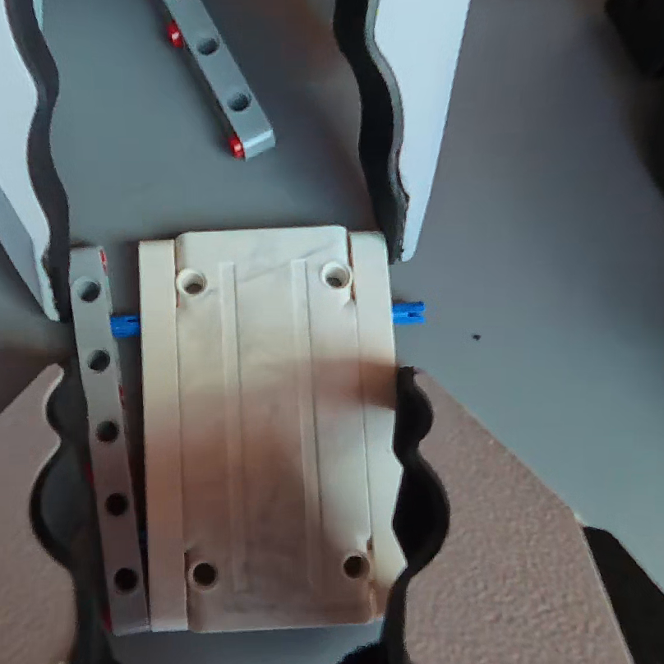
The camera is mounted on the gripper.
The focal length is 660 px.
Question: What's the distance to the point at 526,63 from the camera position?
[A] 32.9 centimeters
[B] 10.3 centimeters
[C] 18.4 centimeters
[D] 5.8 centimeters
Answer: C

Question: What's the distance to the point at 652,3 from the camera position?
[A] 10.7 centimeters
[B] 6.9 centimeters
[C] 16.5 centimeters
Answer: C

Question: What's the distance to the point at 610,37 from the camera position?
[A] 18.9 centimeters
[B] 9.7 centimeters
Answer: A

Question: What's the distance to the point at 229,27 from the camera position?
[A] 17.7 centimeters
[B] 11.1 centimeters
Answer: A

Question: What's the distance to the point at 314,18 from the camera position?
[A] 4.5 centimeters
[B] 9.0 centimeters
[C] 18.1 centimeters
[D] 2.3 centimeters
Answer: C

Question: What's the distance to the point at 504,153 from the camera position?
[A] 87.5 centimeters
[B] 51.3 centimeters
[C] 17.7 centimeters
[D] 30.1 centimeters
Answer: C

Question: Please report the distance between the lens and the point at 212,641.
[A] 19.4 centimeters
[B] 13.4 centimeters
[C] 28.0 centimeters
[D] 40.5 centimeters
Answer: B

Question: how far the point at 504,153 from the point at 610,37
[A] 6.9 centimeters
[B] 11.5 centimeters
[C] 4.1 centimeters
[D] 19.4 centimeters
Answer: C

